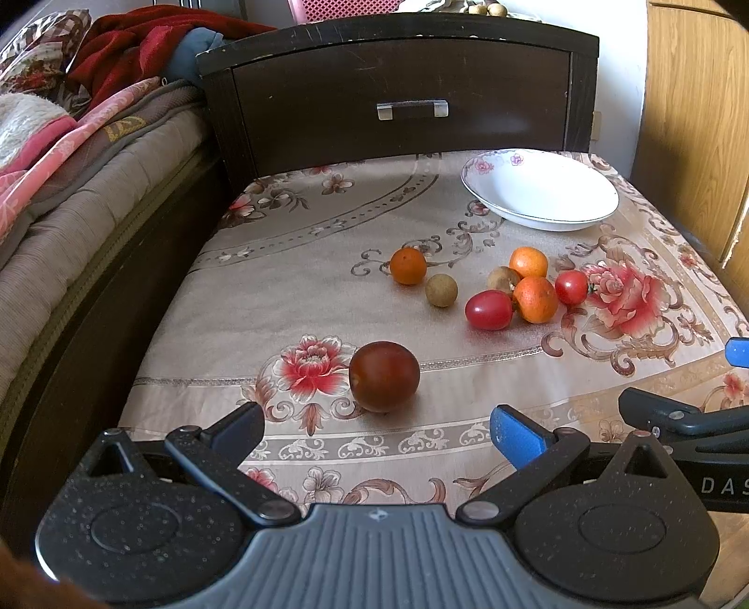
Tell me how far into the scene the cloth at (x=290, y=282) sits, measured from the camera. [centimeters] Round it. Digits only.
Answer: 31
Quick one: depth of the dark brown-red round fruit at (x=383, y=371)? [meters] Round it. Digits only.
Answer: 0.19
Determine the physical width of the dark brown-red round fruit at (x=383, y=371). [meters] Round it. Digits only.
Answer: 0.04
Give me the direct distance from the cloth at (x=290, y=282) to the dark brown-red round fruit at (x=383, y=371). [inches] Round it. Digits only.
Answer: 6
